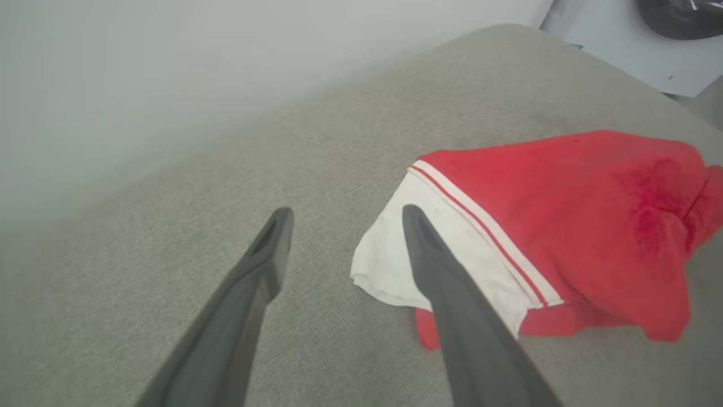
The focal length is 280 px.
Which is closer: the spot at pixel (x=444, y=265), the spot at pixel (x=454, y=193)?

The spot at pixel (x=444, y=265).

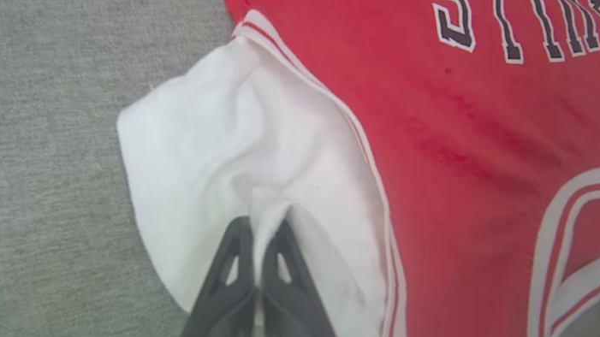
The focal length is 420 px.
Which is closer: the spot at pixel (x=5, y=214), the spot at pixel (x=220, y=65)?

The spot at pixel (x=5, y=214).

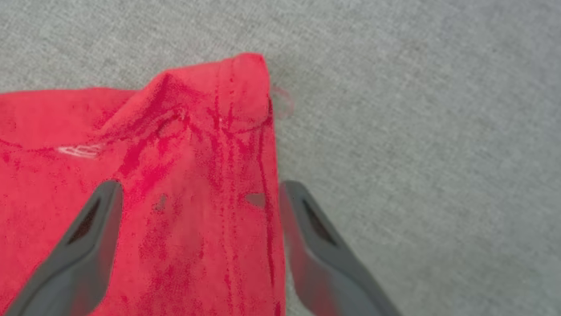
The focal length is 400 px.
Which is closer: the spot at pixel (x=188, y=162), the spot at pixel (x=541, y=285)?

The spot at pixel (x=188, y=162).

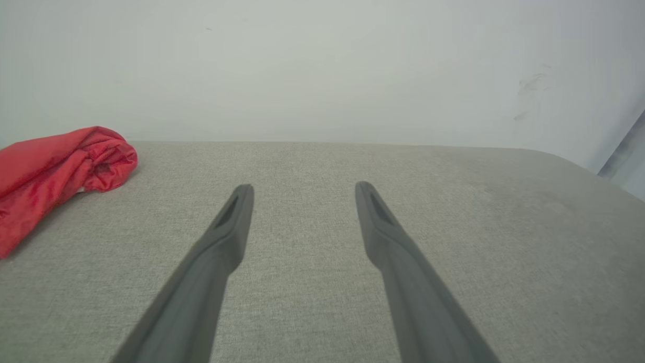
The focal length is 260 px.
Which is closer: the spot at pixel (x=540, y=249), the spot at pixel (x=169, y=242)?

The spot at pixel (x=169, y=242).

